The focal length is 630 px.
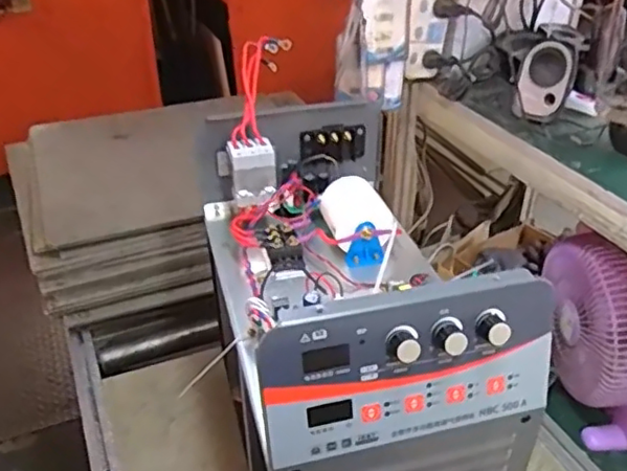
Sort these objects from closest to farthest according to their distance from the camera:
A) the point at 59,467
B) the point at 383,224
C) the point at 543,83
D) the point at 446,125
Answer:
the point at 383,224 → the point at 543,83 → the point at 446,125 → the point at 59,467

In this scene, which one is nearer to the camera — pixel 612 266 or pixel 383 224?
pixel 383 224

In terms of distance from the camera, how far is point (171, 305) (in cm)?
125.5

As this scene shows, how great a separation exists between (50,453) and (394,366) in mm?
1731

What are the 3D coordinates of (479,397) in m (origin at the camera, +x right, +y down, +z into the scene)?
(0.148, 0.143, 0.545)

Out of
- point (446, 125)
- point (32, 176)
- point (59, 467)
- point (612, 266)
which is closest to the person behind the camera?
point (612, 266)

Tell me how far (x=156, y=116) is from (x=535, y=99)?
1001mm

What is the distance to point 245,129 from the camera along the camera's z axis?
2.698 ft

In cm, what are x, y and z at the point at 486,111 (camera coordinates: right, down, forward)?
(27.7, -19.7, 101.9)

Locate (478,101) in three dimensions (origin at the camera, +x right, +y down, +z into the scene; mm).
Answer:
(271, -219, 1043)

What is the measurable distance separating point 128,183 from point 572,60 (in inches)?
33.91

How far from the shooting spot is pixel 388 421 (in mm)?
526

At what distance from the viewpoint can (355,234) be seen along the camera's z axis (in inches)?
30.77

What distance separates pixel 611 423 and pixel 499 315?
58.6 cm

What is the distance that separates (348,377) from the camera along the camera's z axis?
0.503 m

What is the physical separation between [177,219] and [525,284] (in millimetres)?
818

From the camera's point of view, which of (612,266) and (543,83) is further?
(543,83)

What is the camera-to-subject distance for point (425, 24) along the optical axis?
107.0 centimetres

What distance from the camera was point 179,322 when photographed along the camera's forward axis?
1264mm

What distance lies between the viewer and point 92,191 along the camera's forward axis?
1.283 m

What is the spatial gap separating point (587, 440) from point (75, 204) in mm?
1005

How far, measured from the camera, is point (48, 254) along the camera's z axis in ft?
3.769
